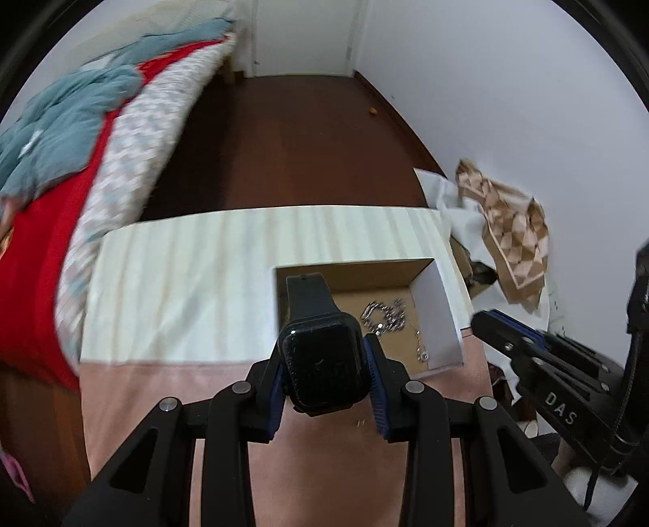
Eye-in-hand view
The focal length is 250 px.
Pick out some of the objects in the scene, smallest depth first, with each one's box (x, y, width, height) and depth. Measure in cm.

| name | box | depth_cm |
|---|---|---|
| white cardboard box | [275, 259, 189, 119] | 26.7 |
| silver necklace | [361, 298, 67, 64] | 28.7 |
| brown patterned paper bag | [456, 160, 93, 146] | 58.6 |

